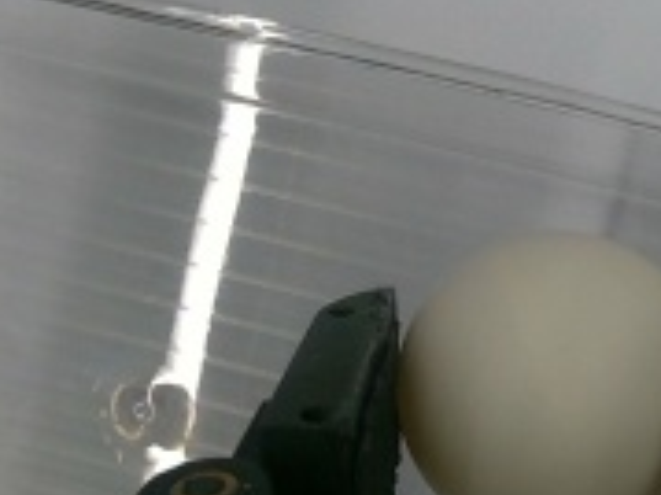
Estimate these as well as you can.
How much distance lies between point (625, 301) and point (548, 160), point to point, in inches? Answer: 3.9 in
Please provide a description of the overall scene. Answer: A dark gripper finger rests beside a smooth, rounded, cream-coloured object at the lower right of the view. Behind them is a grey, glossy surface marked with faint parallel lines and crossed by a bright white streak that appears to be a reflection. A thin dark edge runs diagonally across the upper part of the image.
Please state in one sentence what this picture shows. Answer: The picture shows a dark gripper finger next to a smooth, pale, rounded object, in front of a shiny grey surface with a bright streak of light.
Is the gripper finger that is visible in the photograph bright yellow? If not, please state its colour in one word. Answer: Black.
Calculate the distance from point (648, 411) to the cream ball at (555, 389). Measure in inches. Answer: 0.4 in
